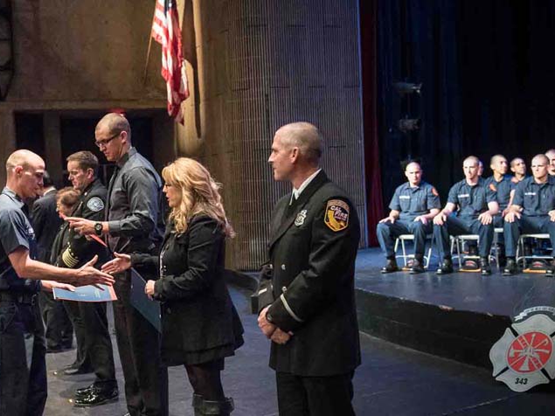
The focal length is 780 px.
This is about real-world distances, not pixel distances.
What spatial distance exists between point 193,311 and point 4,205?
46.3 inches

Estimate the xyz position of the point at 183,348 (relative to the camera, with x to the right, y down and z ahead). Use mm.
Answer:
(-457, 680, 3754)

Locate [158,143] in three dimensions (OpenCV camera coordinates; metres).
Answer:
(-2.07, -1.12, 13.51)

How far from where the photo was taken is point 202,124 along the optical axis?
1146 cm

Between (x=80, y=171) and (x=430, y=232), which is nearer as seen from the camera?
(x=80, y=171)

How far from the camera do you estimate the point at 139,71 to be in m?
12.4

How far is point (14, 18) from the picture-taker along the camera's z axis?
11964 millimetres

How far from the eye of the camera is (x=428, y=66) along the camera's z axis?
1223 cm

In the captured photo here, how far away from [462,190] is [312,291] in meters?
6.17

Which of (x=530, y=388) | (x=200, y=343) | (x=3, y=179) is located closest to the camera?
(x=200, y=343)

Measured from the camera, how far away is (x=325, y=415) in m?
3.20

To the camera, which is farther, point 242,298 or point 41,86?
point 41,86

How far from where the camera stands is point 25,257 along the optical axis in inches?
156

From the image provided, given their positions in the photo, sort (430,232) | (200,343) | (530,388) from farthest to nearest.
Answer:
(430,232) → (530,388) → (200,343)

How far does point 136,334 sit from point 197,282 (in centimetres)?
80

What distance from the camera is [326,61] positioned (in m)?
10.4

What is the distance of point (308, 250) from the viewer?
10.6ft

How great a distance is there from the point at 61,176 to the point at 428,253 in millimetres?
6429

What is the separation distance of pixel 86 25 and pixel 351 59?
4.44 meters

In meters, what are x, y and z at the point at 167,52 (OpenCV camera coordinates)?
(-1.56, -2.20, 10.94)

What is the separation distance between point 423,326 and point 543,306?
128cm

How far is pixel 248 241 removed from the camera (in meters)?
10.4
